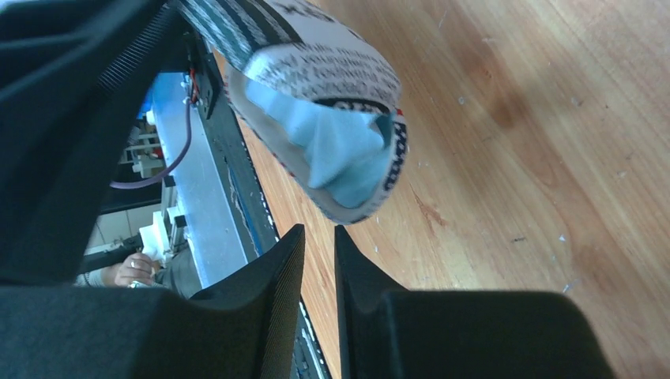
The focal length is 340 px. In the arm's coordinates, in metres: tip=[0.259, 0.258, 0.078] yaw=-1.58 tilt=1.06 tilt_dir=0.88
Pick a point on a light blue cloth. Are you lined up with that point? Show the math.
Light blue cloth: pixel (331, 132)
Where the gripper would land, going straight down: (418, 204)
Error right in the picture ≈ -0.009 m
Error up in the picture ≈ 0.042 m
Picture right, in the arm's axes = (cos(yaw), sin(yaw)) = (cos(-1.58), sin(-1.58)) = (-0.009, -1.000)
Picture up, in the arm's axes = (-sin(yaw), cos(yaw)) = (1.000, -0.009)
Move = error right × picture right + error up × picture up = -0.009 × (-0.009, -1.000) + 0.042 × (1.000, -0.009) = (0.042, 0.009) m
New position = tip + move = (0.259, 0.258) + (0.042, 0.009) = (0.301, 0.267) m
Distance to move = √(0.042² + 0.009²) = 0.043 m
Lined up (within 0.02 m)? 0.043 ≥ 0.02, so no
